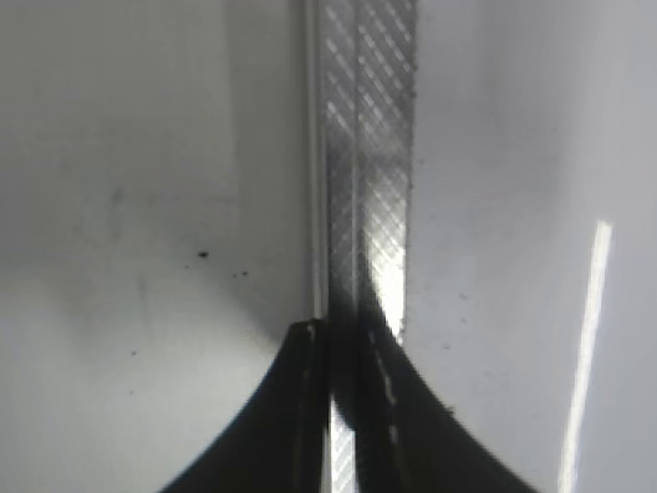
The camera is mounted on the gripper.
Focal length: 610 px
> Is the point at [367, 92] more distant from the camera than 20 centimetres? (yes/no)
no
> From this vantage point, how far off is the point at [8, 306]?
11.2 centimetres
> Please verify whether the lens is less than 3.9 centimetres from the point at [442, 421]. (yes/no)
no
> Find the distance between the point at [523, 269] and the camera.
13.0 centimetres
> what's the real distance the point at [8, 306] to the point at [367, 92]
7.5 centimetres
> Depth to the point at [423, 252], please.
12.3 centimetres
